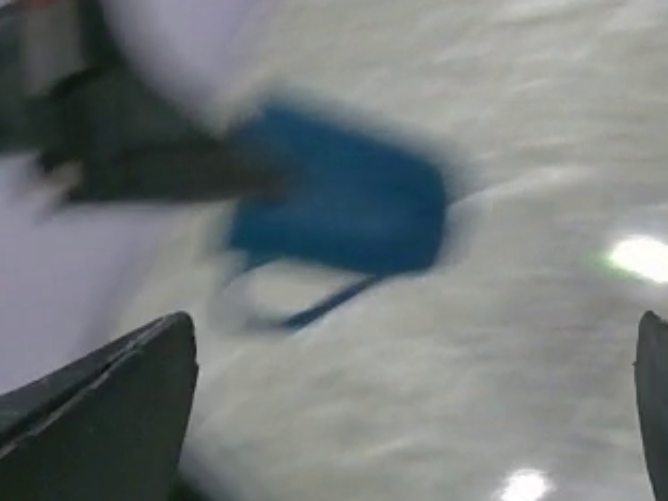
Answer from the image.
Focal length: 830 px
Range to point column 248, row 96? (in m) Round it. ~0.85 meters
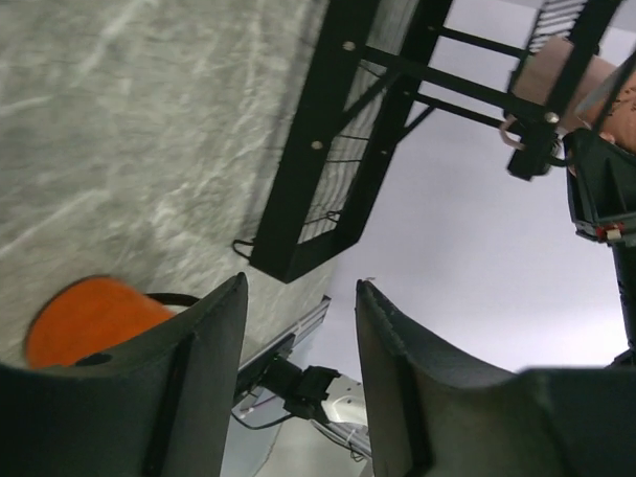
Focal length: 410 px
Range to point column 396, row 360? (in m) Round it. ~0.08 meters
